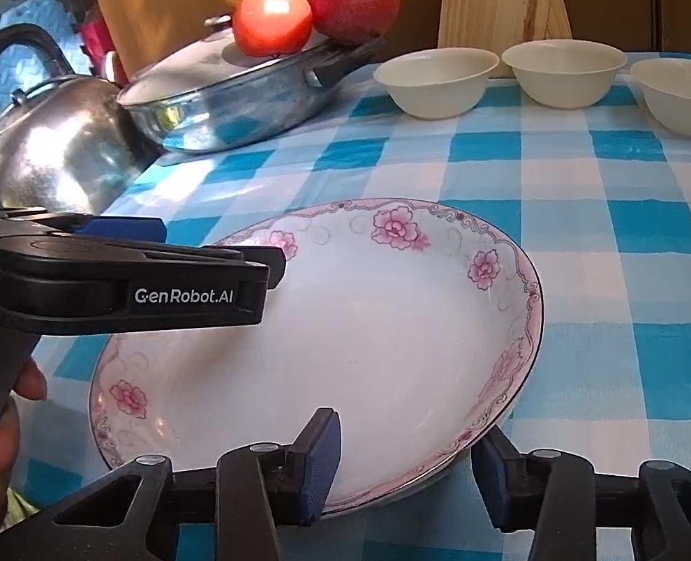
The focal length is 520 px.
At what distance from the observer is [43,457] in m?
0.255

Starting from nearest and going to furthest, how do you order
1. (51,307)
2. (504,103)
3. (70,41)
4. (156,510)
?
(156,510), (51,307), (504,103), (70,41)

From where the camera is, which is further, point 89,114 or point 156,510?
point 89,114

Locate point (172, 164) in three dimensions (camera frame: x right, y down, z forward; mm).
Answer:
(-183, -121, 516)

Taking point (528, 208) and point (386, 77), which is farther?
point (386, 77)

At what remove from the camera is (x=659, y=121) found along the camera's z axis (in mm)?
359

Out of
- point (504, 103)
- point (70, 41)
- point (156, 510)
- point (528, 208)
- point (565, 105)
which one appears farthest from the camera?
point (70, 41)

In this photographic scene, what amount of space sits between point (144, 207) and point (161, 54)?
0.380m

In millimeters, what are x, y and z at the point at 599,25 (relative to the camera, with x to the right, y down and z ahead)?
(281, -299, 495)

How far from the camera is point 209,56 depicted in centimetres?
45.6

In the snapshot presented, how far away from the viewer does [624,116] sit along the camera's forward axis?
38.4cm

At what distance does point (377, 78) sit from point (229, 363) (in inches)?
13.18

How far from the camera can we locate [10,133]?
1.510ft

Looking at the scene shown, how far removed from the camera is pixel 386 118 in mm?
469

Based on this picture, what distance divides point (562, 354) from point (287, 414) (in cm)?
12.4

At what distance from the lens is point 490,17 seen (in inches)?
18.31

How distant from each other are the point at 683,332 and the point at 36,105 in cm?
60.9

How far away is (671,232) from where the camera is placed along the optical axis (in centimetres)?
26.0

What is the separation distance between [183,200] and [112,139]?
16.3cm

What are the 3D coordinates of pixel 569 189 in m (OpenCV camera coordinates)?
(0.145, -0.061, 0.315)

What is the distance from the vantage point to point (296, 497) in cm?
8.8

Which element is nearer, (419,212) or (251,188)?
(419,212)

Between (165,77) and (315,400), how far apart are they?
0.408 metres
